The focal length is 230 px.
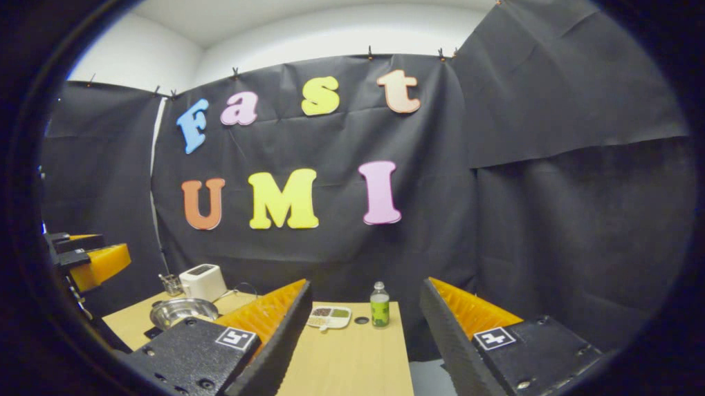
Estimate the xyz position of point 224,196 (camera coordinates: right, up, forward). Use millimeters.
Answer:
(-676, 8, 1039)

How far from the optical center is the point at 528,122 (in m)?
0.524

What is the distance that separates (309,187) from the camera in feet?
3.366

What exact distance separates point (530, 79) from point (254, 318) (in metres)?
0.895

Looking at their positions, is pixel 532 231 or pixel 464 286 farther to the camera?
pixel 464 286

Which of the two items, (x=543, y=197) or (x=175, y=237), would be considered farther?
(x=175, y=237)

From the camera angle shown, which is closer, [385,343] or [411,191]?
[385,343]

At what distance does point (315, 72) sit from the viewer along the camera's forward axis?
1.021 m

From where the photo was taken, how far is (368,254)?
3.220ft

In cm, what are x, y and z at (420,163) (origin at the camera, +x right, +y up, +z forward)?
(30.4, 17.7, 95.8)

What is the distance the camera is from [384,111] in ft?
3.211

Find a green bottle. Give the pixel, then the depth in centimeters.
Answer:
(380,305), 61.7 centimeters

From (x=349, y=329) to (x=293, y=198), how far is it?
0.693 metres

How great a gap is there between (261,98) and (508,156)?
1.233m

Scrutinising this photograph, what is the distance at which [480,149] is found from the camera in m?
0.828

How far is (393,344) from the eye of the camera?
53.2 cm

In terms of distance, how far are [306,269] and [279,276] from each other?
0.158m

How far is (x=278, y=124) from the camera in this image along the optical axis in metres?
1.033
